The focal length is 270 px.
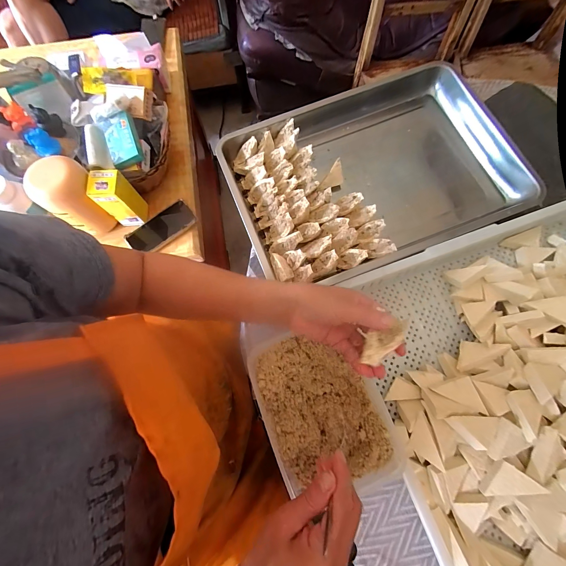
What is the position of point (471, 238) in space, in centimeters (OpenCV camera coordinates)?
(30.2, -7.2, 43.6)

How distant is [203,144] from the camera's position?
1284mm

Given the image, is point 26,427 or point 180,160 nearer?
point 26,427

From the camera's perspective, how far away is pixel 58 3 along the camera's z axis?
40.56 inches

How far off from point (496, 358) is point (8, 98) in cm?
112.0

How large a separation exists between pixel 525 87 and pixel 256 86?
1015mm

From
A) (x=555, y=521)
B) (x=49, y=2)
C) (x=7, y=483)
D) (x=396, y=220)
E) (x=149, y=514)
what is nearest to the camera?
(x=7, y=483)

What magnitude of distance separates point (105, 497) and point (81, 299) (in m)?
0.157

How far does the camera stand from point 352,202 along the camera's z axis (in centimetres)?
46.9

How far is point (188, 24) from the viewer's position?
115.7 cm

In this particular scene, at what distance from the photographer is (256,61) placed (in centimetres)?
110.5

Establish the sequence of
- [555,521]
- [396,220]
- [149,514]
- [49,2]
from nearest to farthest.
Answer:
1. [149,514]
2. [555,521]
3. [396,220]
4. [49,2]

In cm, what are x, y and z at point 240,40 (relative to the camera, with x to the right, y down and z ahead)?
(-16.8, -95.0, 106.5)

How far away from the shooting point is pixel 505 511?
354mm

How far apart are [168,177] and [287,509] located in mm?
746

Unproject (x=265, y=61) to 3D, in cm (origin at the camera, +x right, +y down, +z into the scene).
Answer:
(-7.0, -89.8, 110.0)

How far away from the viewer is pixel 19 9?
0.974 metres

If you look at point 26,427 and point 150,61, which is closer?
point 26,427

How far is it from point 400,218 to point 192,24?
1.332 metres

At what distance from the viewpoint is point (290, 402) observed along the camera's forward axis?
373 mm

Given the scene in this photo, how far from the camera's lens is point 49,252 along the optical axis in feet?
0.730

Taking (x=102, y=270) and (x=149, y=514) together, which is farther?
(x=102, y=270)

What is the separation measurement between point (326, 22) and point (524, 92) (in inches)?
32.12
